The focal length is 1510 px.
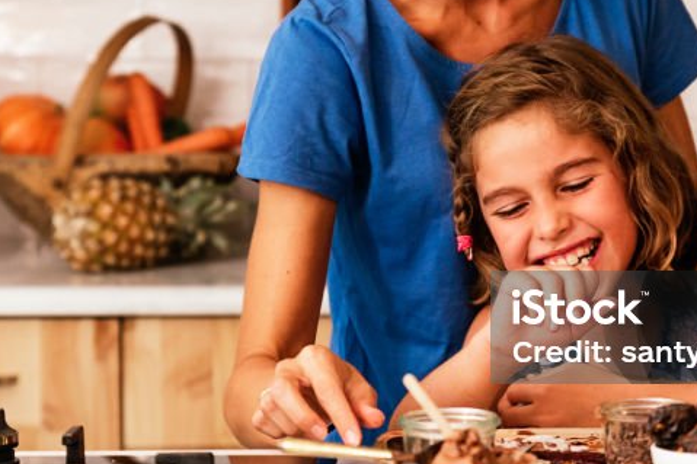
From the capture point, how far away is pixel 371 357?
6.24ft

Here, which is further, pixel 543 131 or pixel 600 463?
pixel 543 131

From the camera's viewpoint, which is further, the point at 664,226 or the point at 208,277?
the point at 208,277

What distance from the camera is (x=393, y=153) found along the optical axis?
1786 millimetres

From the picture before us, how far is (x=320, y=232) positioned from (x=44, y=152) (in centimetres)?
128

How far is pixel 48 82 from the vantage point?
125 inches

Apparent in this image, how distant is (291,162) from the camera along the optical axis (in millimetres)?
1712

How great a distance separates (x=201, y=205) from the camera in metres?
2.83

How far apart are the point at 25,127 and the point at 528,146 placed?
143 centimetres

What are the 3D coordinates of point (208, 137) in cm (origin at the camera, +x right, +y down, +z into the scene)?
(-27, -18, 287)

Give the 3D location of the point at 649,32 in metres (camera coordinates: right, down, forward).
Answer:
(0.39, -0.26, 1.95)

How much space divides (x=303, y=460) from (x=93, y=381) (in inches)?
46.3

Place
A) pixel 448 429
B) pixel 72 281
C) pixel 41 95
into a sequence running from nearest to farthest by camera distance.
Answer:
pixel 448 429, pixel 72 281, pixel 41 95

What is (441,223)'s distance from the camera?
5.94 ft

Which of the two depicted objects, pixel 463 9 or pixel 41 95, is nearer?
pixel 463 9

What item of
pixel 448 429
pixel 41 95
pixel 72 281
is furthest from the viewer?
pixel 41 95

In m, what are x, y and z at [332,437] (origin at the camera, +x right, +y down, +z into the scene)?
(-0.02, 0.25, 1.88)

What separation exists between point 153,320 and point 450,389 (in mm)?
1030

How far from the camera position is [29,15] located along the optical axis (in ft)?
10.4

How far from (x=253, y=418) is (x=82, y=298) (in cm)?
121

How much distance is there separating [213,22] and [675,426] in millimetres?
2175

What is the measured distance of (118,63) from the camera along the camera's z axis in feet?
10.3

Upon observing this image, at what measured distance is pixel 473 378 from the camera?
1.61 meters
